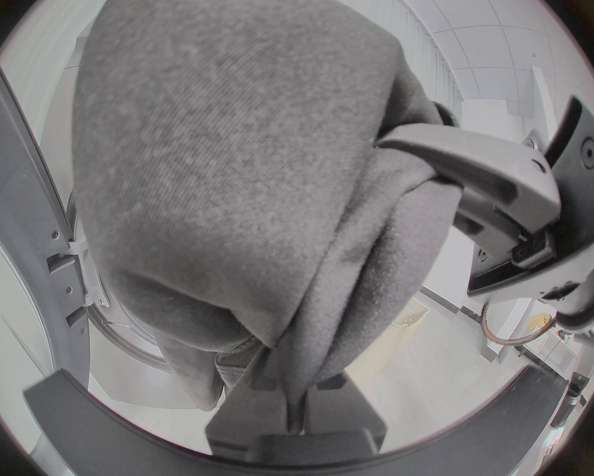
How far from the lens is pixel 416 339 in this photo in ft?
3.121

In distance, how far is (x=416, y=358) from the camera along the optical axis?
2.487 feet

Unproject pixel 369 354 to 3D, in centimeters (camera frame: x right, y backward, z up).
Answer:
(26.0, -51.4, -41.8)

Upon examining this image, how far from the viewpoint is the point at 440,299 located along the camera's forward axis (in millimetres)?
1745

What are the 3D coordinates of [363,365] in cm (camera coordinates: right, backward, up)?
(24.9, -52.1, -47.2)

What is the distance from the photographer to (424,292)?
6.379 ft

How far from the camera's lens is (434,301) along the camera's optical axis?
1.778 metres

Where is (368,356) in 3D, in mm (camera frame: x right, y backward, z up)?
(259, -515, -426)

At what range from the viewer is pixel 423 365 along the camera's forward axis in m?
0.709

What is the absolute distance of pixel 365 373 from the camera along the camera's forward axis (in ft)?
1.862

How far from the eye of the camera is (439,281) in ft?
5.906

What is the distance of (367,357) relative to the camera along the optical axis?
0.517 metres
